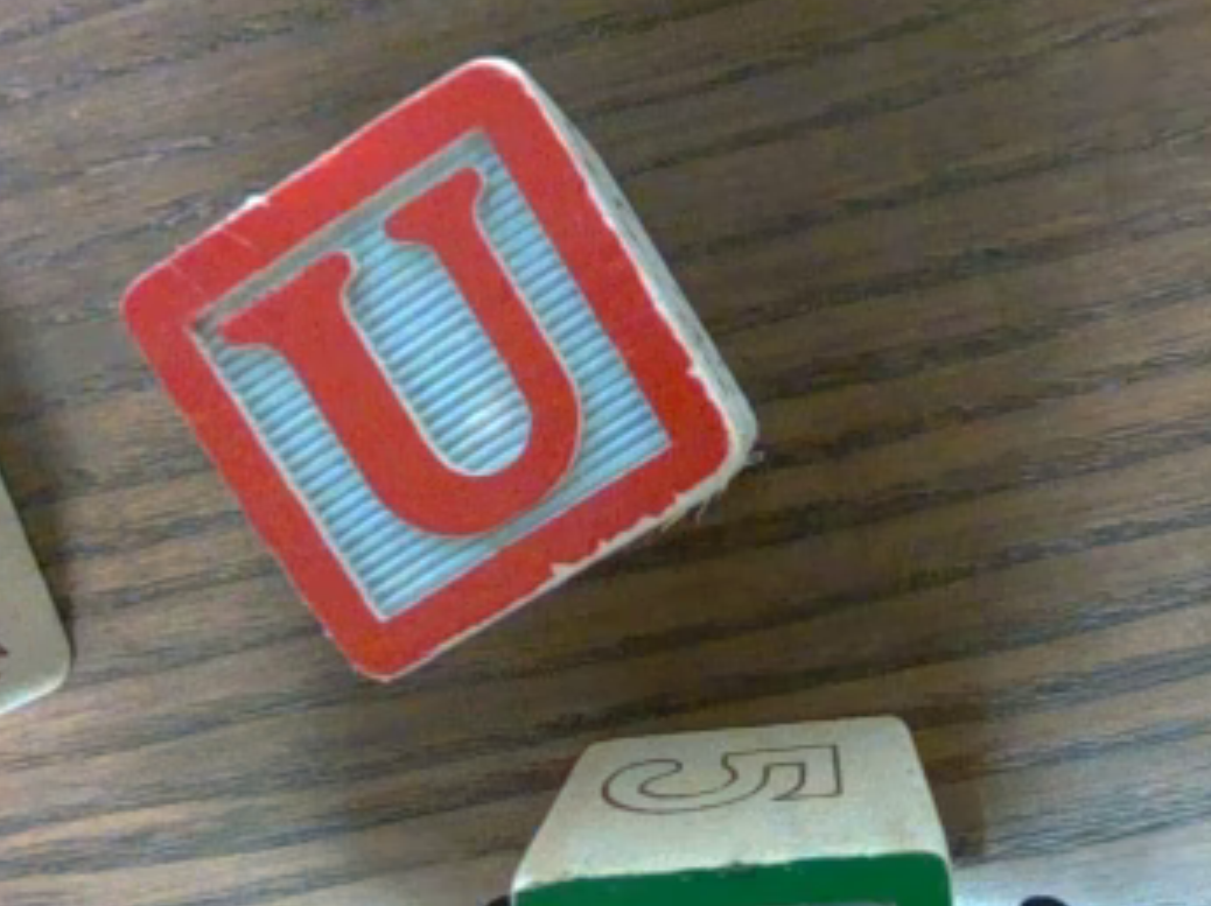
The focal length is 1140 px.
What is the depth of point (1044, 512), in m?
0.10
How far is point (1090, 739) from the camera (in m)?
0.10
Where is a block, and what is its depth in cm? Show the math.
Location: (425, 344)
Endpoints: (313, 165), (573, 571)
Size in pixels = sqrt((573 - 313)^2 + (571 - 165)^2) = 482 px
Actual size: about 2.9 cm
Distance = focal length * actual size / size in pixels = 1140 * 2.9 / 482 = 6.9 cm
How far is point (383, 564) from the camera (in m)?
0.07
